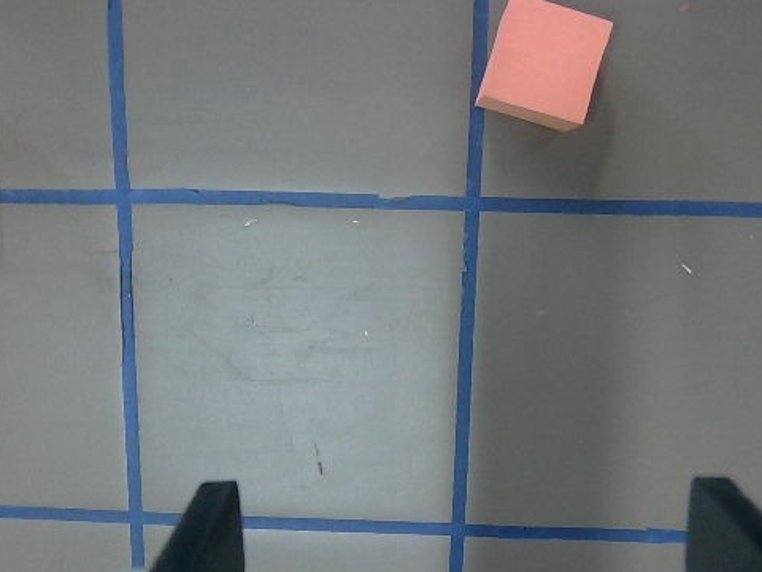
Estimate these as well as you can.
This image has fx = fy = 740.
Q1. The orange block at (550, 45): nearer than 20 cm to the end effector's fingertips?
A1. No

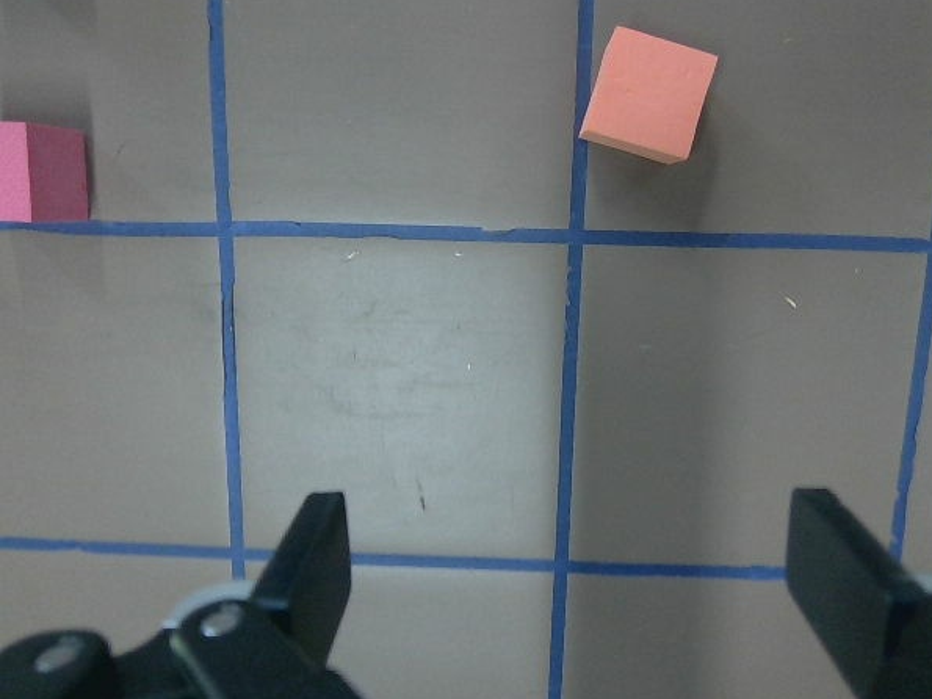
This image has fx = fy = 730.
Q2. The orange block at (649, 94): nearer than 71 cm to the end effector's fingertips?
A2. Yes

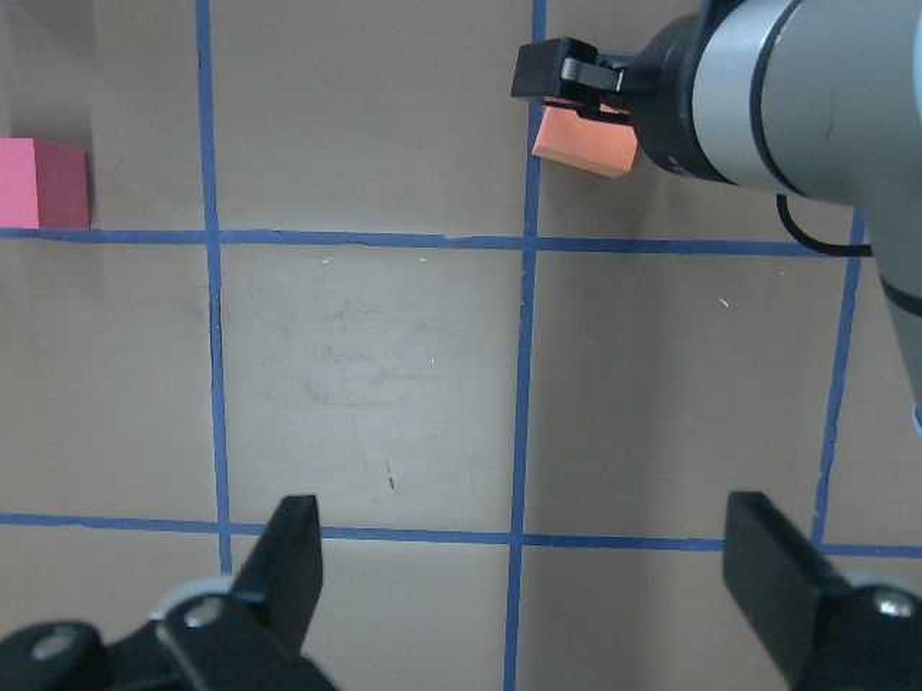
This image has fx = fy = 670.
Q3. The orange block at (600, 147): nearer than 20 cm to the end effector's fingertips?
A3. No

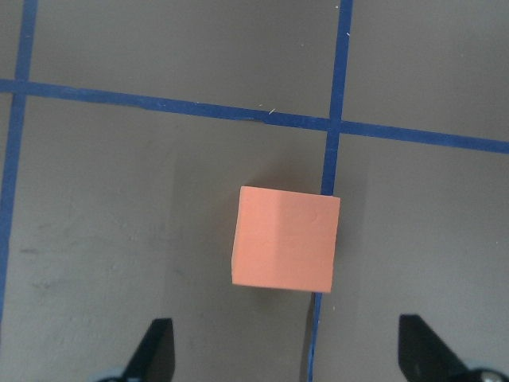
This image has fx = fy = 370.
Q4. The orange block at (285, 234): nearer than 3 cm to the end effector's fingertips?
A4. No

